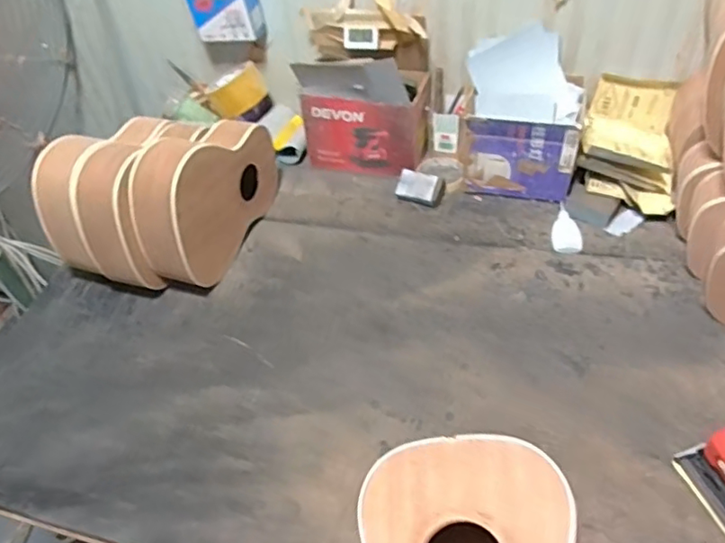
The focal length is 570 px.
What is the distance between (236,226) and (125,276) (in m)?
0.178

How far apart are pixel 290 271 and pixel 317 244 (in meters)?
0.063

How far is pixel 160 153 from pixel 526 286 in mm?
523

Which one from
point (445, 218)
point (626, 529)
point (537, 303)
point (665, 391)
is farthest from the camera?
point (445, 218)

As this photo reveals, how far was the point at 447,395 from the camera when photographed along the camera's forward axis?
2.305 feet

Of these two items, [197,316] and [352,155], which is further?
[352,155]

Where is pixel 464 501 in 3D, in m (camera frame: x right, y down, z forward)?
(0.072, 0.162, 0.404)

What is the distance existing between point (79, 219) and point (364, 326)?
40.9 centimetres

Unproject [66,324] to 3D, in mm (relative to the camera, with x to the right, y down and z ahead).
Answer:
(-435, 79, 842)

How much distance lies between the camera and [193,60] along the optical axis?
1.089 metres

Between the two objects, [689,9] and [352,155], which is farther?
[352,155]

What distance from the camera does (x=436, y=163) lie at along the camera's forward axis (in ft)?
3.278

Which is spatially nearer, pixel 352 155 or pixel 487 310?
pixel 487 310

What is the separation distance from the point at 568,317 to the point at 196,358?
19.53 inches

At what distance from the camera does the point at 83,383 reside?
30.01 inches

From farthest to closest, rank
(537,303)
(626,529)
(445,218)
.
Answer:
(445,218)
(537,303)
(626,529)

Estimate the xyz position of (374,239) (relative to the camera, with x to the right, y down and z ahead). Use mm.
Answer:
(19, -50, 891)

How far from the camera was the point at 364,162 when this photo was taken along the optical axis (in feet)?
3.215

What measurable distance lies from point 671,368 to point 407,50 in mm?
615

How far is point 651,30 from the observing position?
822 mm

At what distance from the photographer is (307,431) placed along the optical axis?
2.273ft

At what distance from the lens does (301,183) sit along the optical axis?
1.001 m

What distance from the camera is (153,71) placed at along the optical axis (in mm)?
1125
